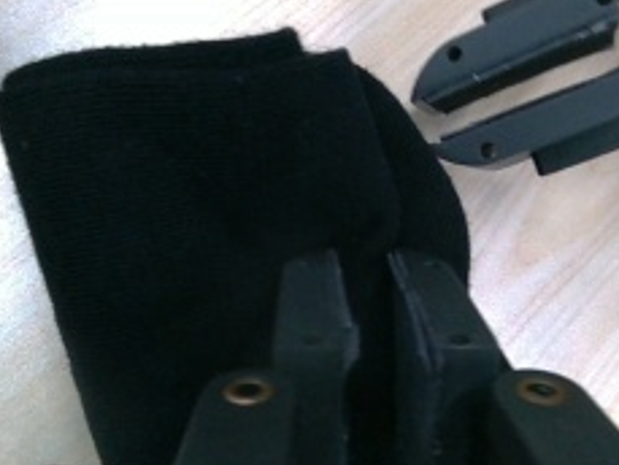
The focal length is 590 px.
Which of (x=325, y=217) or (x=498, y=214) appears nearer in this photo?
(x=325, y=217)

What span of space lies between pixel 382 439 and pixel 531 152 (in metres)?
0.066

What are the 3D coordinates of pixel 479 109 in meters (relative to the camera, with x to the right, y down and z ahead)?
(0.044, -0.031, 0.153)

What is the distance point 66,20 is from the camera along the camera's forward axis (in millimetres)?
118

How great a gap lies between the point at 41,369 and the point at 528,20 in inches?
4.50

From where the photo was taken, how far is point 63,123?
0.077 m

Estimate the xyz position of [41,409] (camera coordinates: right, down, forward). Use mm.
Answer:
(-51, 34, 110)

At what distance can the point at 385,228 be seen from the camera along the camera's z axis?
9.7 cm

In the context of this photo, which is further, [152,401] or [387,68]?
[387,68]

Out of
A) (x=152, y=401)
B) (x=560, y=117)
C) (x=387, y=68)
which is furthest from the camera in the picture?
(x=387, y=68)

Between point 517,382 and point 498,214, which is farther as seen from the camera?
point 498,214

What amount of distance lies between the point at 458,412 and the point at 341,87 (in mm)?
48

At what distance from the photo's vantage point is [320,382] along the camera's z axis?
7.5cm

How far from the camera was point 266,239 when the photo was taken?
9.2cm

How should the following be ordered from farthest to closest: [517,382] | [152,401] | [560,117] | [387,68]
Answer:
[387,68] → [560,117] → [152,401] → [517,382]

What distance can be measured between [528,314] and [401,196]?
7.5 centimetres

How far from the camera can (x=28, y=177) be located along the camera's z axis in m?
0.082

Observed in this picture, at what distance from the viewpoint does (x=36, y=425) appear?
10.9 centimetres

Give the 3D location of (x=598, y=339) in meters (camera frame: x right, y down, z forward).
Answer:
(0.081, 0.030, 0.162)

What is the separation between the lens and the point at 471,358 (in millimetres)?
74

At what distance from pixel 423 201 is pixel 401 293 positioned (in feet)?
0.063

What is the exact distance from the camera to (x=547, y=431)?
6.1cm

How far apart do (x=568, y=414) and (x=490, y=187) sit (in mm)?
96
